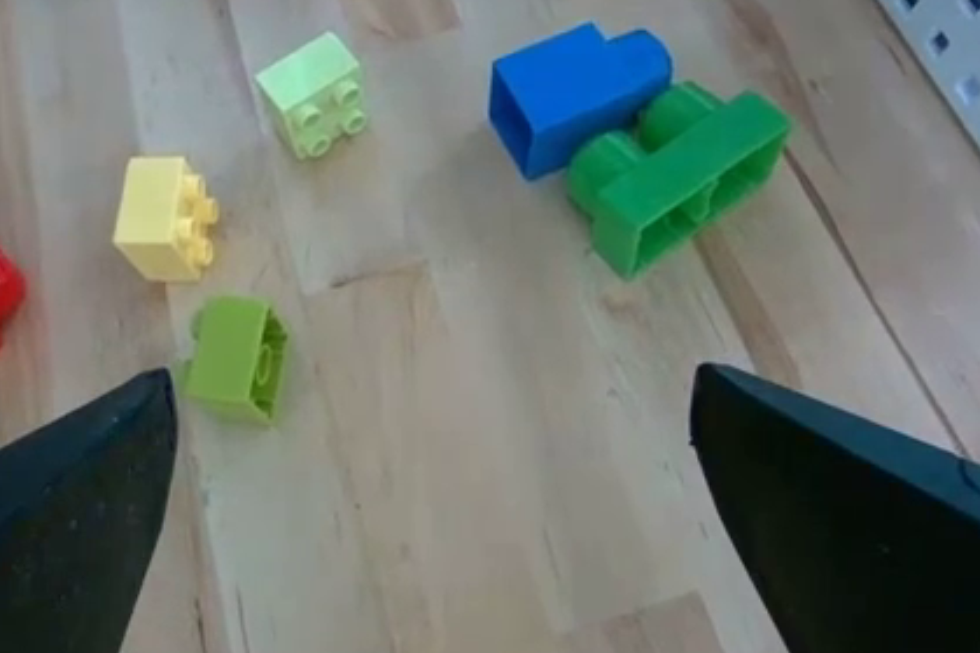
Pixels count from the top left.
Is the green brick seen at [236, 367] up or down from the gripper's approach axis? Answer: down
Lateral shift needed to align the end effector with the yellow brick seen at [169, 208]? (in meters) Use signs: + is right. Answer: -0.079
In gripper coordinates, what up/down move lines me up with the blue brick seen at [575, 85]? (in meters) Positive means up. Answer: 0.029
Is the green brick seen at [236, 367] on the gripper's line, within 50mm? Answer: No
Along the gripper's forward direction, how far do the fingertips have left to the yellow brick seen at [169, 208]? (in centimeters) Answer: 14.1
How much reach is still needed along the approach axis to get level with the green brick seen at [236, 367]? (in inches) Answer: 4.0
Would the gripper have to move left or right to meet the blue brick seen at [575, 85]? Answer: right
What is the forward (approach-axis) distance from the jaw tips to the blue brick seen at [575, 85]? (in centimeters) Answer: 16.0
